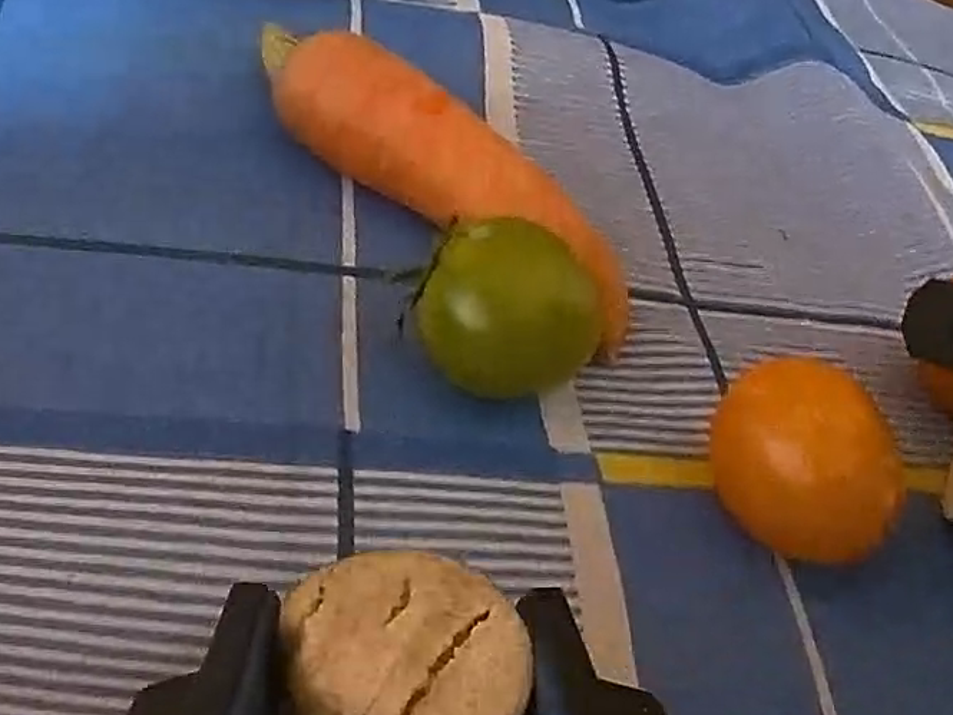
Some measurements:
(1) If a sideways scanning beam hits the orange fruit at pixel <810, 477> after the green tomato at pixel <508, 308>, is it travelling toward the right or left?
Solution: right
(2) Pushing the orange fruit at pixel <810, 477> away from the green tomato at pixel <508, 308>: right or left, camera view?
Solution: right
(3) Tearing strips off a print of this image starting at its bottom, which of the green tomato at pixel <508, 308> or the orange fruit at pixel <810, 477> is torn away first?
Solution: the orange fruit
